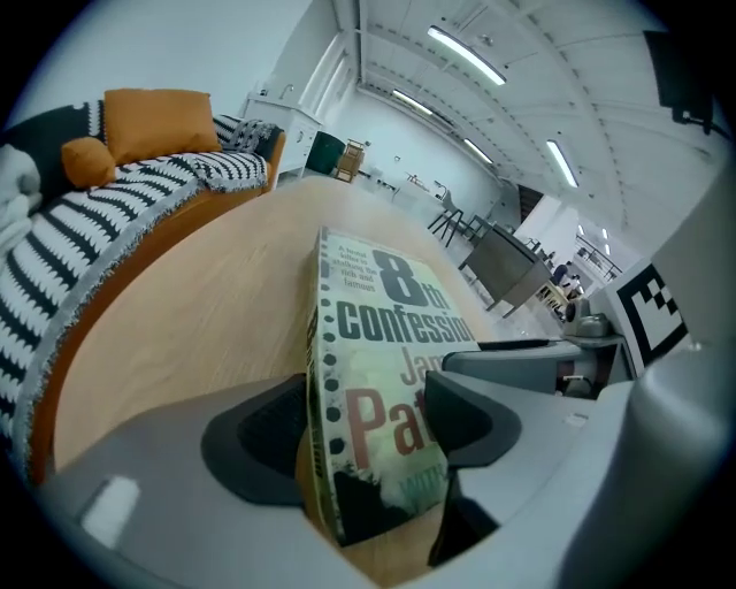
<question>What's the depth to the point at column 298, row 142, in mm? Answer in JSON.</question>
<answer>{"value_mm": 1352}</answer>
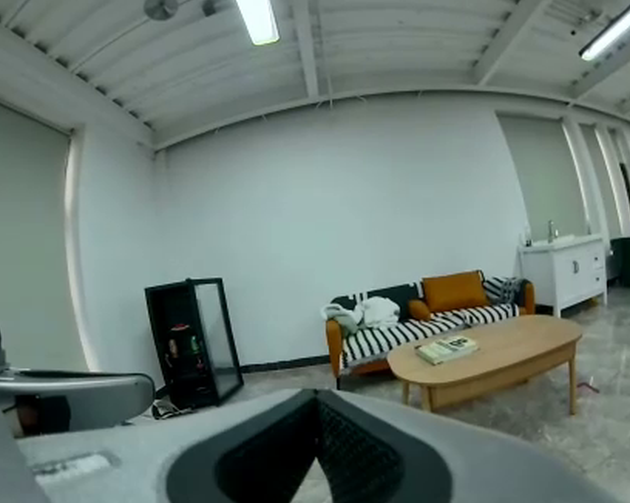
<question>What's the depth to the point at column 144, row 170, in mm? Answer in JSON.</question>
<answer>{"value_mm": 2158}</answer>
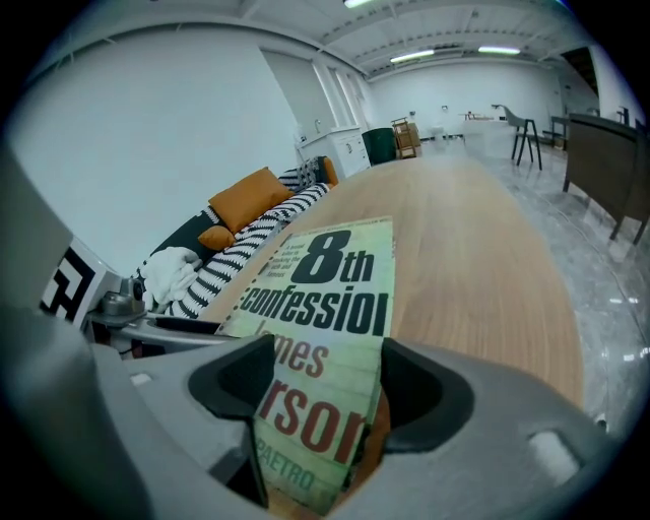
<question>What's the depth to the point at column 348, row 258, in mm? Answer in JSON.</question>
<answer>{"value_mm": 128}</answer>
